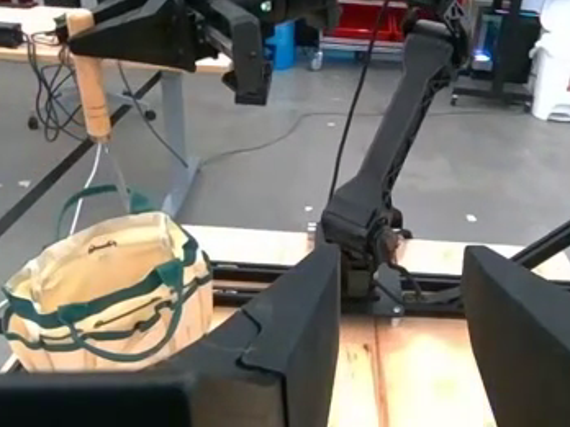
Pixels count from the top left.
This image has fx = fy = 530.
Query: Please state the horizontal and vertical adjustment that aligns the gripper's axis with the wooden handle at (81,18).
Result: left by 0.193 m / up by 0.038 m
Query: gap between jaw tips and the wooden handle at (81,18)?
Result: 0.331 m
